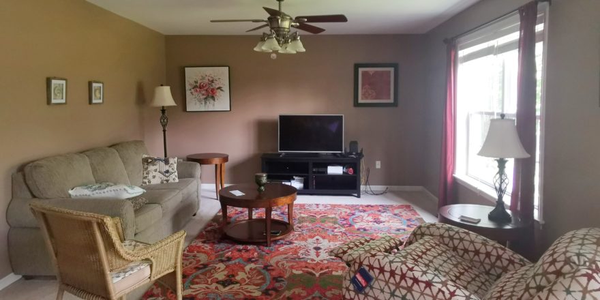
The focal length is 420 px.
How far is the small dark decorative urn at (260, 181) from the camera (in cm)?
414.8
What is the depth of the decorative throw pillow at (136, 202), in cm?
364.5
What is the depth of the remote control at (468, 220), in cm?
292.6
